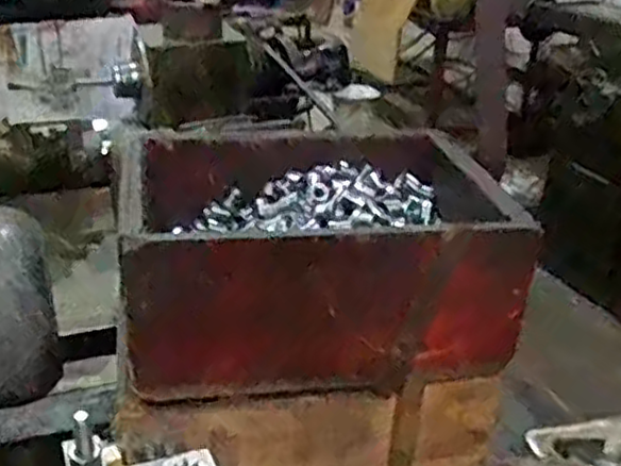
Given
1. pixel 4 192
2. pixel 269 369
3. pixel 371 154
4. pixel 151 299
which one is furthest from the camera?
pixel 4 192

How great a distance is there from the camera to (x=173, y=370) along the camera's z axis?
2.070 ft

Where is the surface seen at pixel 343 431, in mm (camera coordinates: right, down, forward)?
(31, 184, 706)

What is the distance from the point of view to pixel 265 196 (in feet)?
2.609

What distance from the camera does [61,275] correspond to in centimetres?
112.6

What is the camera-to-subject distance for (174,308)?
0.608m

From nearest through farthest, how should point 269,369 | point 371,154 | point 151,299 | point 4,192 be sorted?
point 151,299 < point 269,369 < point 371,154 < point 4,192

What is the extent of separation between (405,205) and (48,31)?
7.347ft

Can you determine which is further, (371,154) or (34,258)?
(371,154)

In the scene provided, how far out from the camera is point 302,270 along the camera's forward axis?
2.010 feet

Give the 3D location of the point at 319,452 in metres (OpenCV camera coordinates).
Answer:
(0.008, 0.208, 0.718)

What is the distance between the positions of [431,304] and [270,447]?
0.201 metres

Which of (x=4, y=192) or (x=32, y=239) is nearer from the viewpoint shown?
(x=32, y=239)

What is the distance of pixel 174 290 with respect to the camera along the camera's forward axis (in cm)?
60.2

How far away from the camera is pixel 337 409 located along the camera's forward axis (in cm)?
69.0

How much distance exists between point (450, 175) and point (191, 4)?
2.300ft

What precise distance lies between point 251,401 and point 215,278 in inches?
5.18

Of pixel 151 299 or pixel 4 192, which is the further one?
pixel 4 192

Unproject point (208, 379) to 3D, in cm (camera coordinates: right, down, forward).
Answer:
(-8.7, 12.6, 64.5)

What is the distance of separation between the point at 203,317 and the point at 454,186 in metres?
0.344

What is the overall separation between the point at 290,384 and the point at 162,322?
13.4 centimetres

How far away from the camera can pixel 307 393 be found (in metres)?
0.677

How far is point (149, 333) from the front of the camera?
2.003 ft
